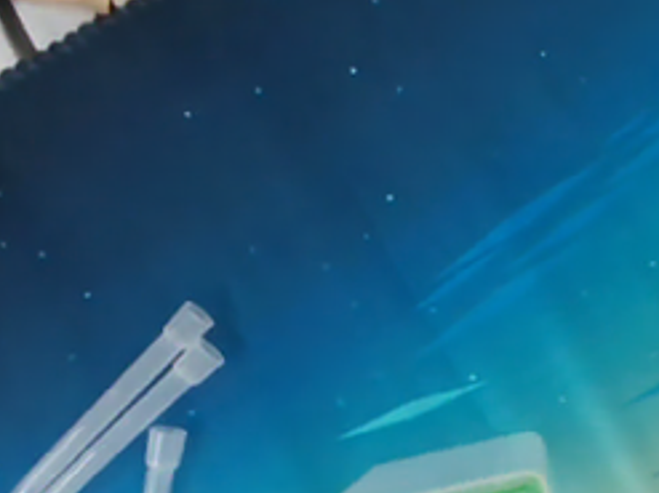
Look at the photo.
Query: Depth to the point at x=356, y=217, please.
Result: 54.4 centimetres
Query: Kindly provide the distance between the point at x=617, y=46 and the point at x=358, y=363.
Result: 18.2 centimetres
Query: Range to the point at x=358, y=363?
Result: 54.4 centimetres
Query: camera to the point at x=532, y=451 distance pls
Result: 52.9 centimetres
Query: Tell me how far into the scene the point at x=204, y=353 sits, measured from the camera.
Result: 55.3 centimetres
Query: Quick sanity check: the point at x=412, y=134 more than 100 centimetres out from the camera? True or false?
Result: false
